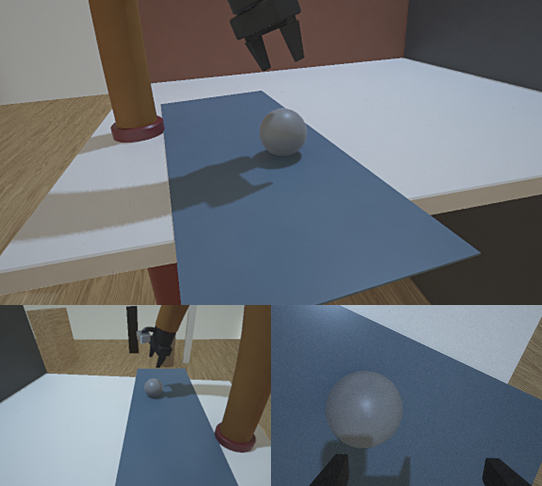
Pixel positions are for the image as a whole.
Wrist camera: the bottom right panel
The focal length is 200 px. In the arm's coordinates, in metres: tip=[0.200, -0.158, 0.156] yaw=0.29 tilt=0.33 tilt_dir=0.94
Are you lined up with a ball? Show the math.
Ball: pixel (363, 409)
Going straight down, the gripper lands at: (384, 423)
Error right in the image: about -0.016 m
Error up in the image: about 0.012 m
Image right, in the arm's axes = (cos(yaw), sin(yaw)) = (cos(0.29), sin(0.29)) = (0.958, 0.286)
Image up, in the arm's axes = (-sin(yaw), cos(yaw)) = (-0.286, 0.958)
Move = error right * image right + error up * image up = -0.016 * (0.958, 0.286) + 0.012 * (-0.286, 0.958) = (-0.019, 0.007) m
Goal = tip + move = (0.200, -0.158) + (-0.019, 0.007) = (0.181, -0.151) m
Distance to move = sqrt((-0.019)^2 + 0.007^2) = 0.02025 m
Lined up (within 0.02 m)? 0.02025 >= 0.02, so no
